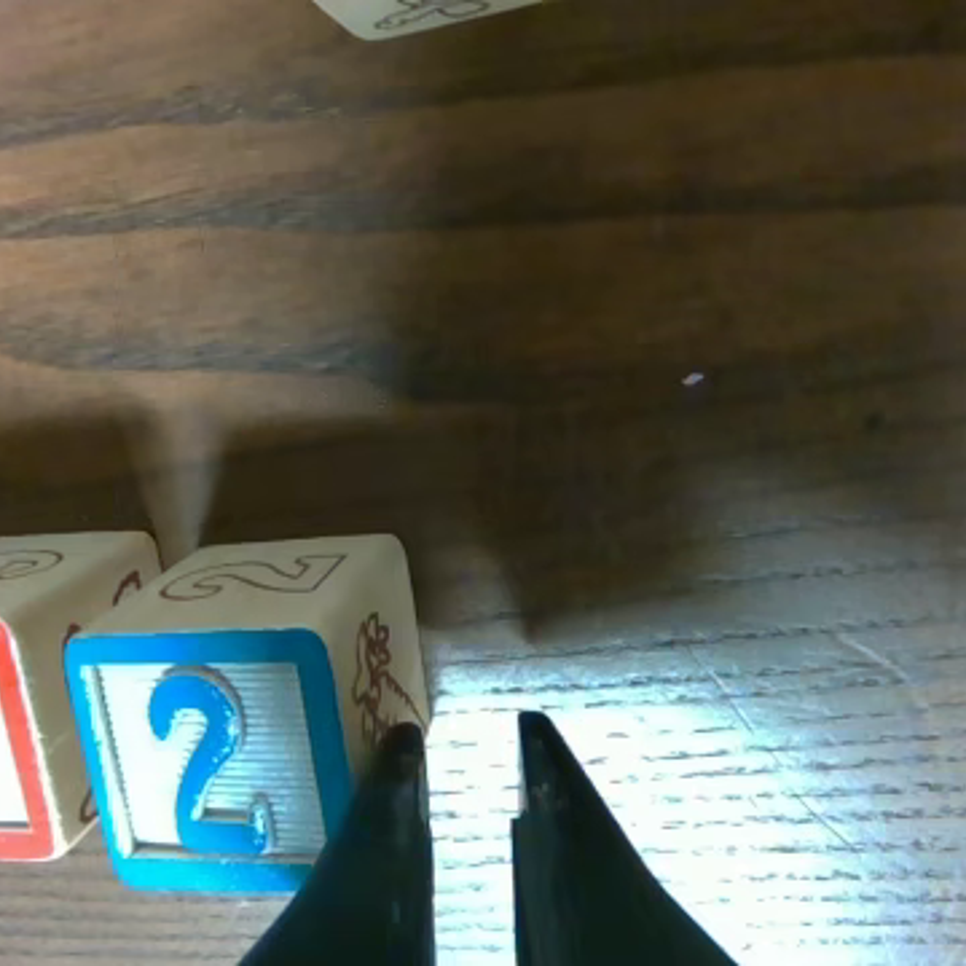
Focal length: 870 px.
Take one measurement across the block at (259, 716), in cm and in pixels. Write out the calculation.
Physical span ≈ 4.0 cm
Edge pixels: (82, 742), (425, 693)
Span in the image = √((425 − 82)² + (742 − 693)²) = 346 px
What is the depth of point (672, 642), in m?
0.108
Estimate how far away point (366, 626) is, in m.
0.096
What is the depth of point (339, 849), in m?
0.069
